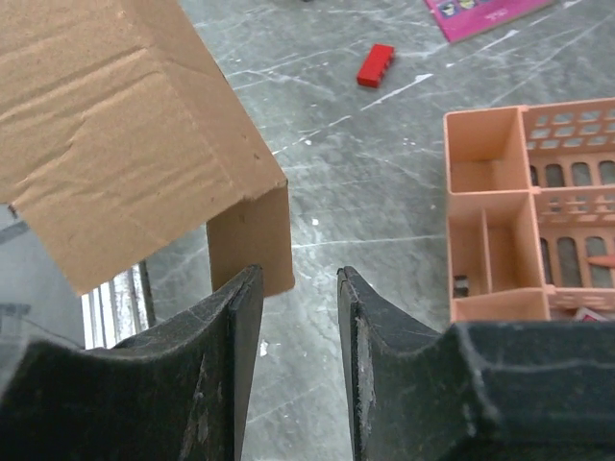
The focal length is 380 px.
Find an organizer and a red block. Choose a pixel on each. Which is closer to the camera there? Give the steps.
Organizer: at (522, 165), depth ≈ 31.5 cm
Red block: at (379, 60), depth ≈ 48.5 cm
Comparison: 31.5 < 48.5
Closer: organizer
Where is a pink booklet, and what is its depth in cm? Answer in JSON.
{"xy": [459, 18], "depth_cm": 48.4}
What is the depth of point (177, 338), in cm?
7.7
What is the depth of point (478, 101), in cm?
44.0
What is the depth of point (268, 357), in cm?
39.6
